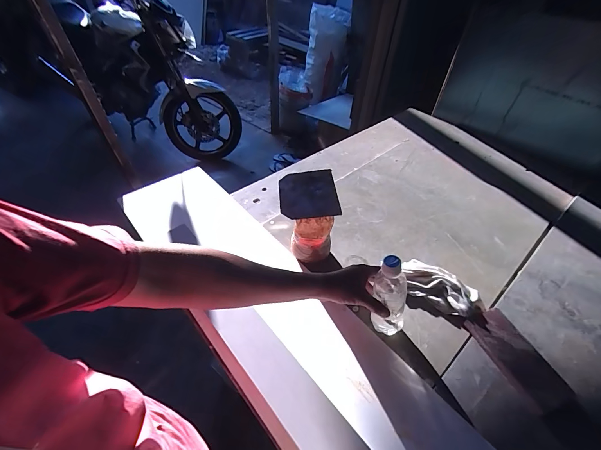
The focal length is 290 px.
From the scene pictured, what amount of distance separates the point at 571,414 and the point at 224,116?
233.2 centimetres

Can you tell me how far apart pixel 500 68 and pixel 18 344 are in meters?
1.400

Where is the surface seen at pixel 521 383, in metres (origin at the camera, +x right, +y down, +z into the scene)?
(0.393, 0.283, 0.520)

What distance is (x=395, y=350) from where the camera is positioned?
56.3 cm

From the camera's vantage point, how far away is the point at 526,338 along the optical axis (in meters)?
0.587

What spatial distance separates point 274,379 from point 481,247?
0.597m

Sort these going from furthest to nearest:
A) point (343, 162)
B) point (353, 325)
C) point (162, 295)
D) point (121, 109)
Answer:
point (121, 109), point (343, 162), point (353, 325), point (162, 295)

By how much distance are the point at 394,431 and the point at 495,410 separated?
0.186m

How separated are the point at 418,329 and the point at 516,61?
3.328 feet

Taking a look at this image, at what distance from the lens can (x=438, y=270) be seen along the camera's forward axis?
0.664m

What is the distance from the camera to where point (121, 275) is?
0.295 meters

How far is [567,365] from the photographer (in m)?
0.553

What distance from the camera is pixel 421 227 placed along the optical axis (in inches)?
30.70

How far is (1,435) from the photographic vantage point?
0.555ft

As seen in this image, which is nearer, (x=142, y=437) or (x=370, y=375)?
(x=142, y=437)

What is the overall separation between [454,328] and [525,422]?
0.170 m

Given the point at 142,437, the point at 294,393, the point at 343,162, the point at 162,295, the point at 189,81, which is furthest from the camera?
the point at 189,81

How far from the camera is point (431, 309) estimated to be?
621mm

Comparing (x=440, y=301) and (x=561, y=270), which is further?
(x=561, y=270)

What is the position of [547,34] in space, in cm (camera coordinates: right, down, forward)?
(77.6, -59.9, 91.7)

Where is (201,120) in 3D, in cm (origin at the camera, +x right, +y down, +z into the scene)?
(-70.1, -74.0, 207.6)

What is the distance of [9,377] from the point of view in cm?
18.8

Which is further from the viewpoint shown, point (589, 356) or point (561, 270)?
point (561, 270)
